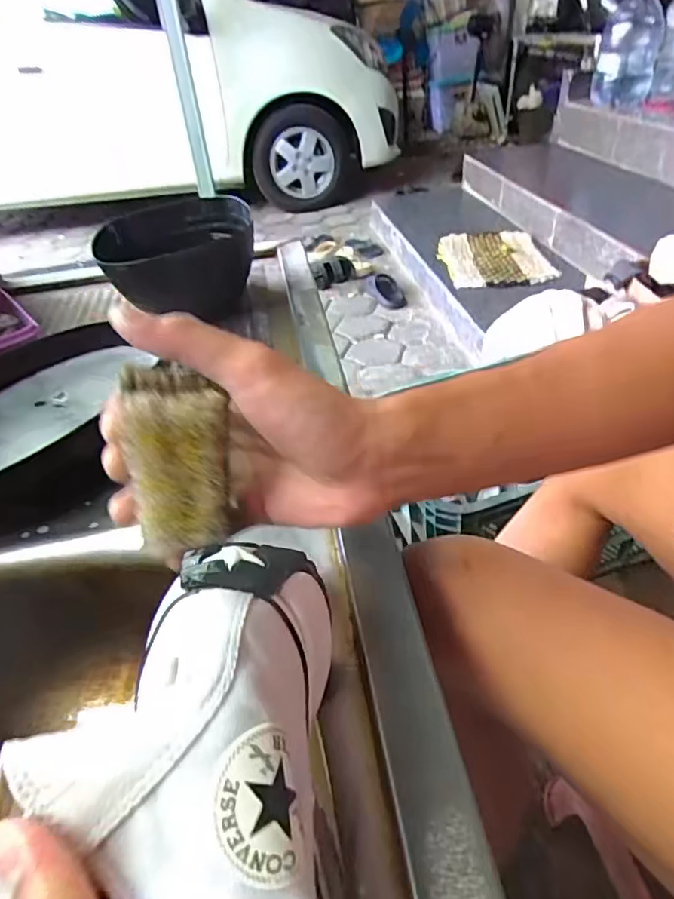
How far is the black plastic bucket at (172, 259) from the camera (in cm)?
57.5
